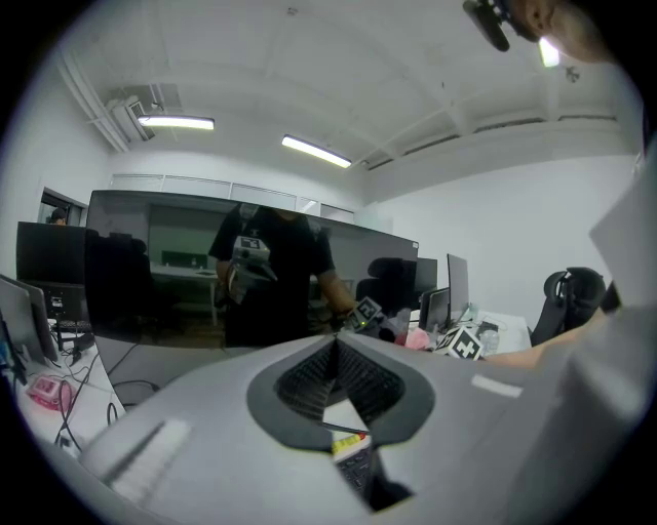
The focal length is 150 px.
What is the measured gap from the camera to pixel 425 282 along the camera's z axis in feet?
3.57

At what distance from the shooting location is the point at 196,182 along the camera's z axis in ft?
6.03

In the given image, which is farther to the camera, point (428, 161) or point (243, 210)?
point (428, 161)

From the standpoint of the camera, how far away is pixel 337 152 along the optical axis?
120.66 inches

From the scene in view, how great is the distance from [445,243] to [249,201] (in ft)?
10.51

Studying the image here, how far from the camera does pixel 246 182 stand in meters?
2.26

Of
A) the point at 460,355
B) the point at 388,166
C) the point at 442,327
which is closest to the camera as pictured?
the point at 460,355

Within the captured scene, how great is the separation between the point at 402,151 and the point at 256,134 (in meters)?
2.94

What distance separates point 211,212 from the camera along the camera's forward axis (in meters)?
0.15

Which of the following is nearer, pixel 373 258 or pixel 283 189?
pixel 373 258

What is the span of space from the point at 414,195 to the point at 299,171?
223.2cm

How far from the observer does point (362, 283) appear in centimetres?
28.7

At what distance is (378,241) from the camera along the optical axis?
0.975 feet

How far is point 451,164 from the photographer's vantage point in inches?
76.03

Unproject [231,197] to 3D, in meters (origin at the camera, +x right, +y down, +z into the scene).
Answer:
(-1.609, -1.015, 2.156)

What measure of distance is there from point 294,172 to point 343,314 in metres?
3.08

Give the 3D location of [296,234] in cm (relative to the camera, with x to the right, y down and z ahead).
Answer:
(-5.0, -3.7, 21.8)
